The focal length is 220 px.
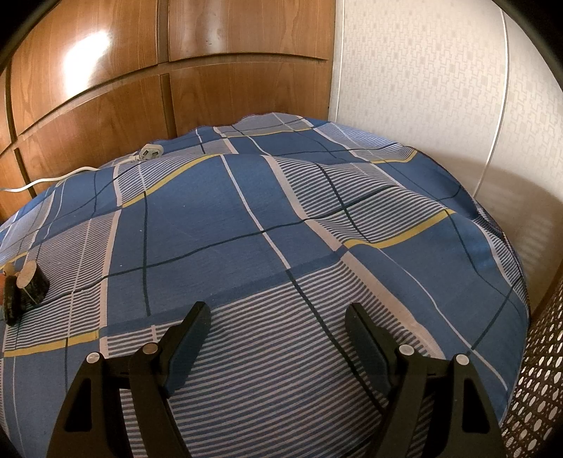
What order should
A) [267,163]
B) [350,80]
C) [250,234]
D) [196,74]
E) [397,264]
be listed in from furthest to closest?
[350,80], [196,74], [267,163], [250,234], [397,264]

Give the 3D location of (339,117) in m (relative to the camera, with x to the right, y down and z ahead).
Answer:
(0.156, -0.317, 0.459)

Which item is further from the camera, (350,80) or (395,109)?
(350,80)

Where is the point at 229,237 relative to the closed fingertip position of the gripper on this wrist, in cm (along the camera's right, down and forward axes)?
(-3.6, -4.1, 2.9)

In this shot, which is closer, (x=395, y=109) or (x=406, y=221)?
(x=406, y=221)

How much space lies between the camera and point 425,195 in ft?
0.735

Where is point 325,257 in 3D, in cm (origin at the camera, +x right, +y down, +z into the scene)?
(3.2, 0.9, 14.2)

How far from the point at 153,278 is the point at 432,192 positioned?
321mm

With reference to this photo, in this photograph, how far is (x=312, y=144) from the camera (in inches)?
12.04

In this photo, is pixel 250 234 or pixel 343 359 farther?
pixel 250 234

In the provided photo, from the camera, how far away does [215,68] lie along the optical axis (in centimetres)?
30.1

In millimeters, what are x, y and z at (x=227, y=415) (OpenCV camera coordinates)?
(-22, 76, 72)

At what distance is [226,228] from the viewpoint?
16.6cm

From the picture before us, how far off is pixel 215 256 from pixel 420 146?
394 mm

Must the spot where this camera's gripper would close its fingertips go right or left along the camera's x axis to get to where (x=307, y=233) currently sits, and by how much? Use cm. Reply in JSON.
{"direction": "right", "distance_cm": 2.1}

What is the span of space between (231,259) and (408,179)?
25.5 cm

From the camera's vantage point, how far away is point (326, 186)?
0.179 m

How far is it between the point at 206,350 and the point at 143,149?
29.5cm

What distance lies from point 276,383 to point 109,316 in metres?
0.110

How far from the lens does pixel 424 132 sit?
28.5 centimetres

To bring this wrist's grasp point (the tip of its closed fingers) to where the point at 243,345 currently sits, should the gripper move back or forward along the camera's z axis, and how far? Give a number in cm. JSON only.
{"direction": "back", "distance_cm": 2.9}

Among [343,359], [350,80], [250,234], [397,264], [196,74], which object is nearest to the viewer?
[343,359]

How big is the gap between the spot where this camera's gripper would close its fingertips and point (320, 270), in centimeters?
3.4

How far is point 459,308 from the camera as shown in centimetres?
10.2

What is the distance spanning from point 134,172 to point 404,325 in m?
0.278

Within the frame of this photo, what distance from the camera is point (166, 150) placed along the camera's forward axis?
0.302m

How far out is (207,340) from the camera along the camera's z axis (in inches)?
3.95
